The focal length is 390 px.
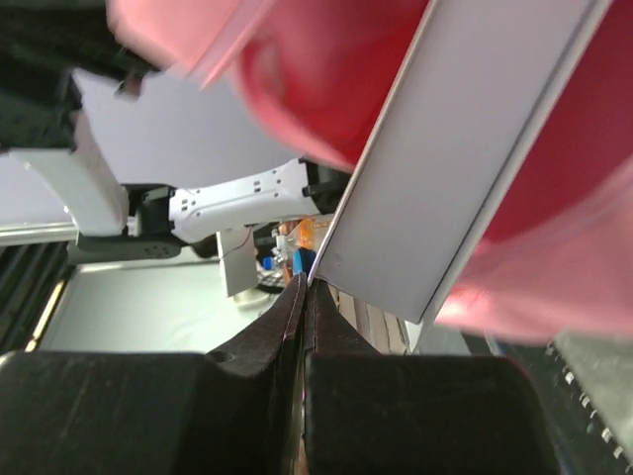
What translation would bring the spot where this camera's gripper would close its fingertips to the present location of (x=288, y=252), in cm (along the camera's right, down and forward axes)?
(-6.8, 1.6, 64.5)

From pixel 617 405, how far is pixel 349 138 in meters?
0.227

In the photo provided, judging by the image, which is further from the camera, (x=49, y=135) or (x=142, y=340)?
(x=142, y=340)

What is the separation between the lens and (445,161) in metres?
0.115

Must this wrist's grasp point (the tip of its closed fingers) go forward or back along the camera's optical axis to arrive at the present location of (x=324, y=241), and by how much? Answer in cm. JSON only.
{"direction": "back", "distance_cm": 2.2}

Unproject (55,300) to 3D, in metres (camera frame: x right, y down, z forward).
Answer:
(-1.839, 0.442, 2.635)

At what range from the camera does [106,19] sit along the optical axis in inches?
7.94

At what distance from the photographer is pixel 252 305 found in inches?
110.01

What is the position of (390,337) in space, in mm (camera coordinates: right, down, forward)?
(105, 163, 619)

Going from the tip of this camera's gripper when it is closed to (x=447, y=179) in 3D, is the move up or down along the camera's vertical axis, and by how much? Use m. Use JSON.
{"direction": "up", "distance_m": 0.035}

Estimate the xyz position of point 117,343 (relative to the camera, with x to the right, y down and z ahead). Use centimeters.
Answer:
(-133.1, 69.4, 247.7)

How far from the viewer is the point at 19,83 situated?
0.906 ft

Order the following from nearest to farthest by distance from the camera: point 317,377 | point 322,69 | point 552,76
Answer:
point 317,377 < point 552,76 < point 322,69

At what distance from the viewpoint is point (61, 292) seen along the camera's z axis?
271.6 cm

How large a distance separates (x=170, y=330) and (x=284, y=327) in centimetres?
276.7

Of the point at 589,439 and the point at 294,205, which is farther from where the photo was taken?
the point at 294,205

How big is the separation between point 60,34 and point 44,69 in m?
0.129

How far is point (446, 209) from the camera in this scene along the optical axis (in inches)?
4.67

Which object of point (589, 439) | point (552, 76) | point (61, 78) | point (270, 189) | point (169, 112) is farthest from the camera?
point (169, 112)

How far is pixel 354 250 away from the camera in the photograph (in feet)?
0.415

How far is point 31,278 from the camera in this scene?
8.280 feet

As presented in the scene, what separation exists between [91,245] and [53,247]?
280.3cm

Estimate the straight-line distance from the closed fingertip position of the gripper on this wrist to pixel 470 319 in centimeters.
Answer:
11.9

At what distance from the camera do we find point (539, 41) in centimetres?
10.6

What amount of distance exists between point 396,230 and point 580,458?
258mm

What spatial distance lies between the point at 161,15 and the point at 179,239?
0.423 m

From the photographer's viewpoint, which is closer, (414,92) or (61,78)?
(414,92)
